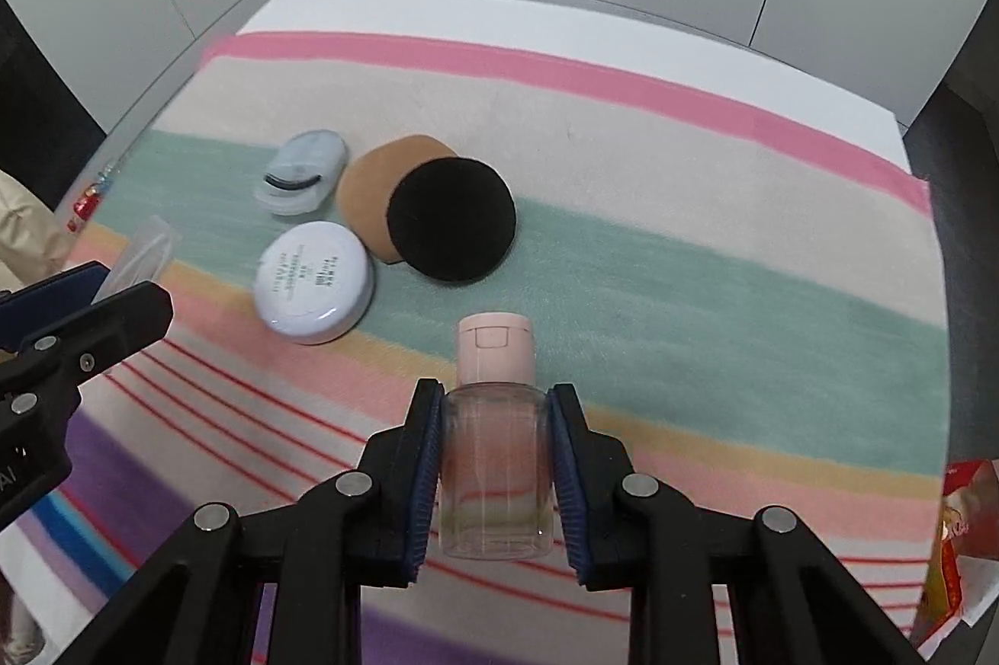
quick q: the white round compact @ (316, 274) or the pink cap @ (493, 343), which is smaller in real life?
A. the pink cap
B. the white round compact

A.

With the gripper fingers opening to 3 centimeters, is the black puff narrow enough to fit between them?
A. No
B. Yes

A.

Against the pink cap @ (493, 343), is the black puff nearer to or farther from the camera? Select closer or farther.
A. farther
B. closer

A.

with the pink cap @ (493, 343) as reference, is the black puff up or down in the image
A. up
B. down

A.

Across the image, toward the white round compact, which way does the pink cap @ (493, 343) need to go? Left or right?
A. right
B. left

B.

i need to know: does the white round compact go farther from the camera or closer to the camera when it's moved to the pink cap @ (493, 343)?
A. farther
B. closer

B.

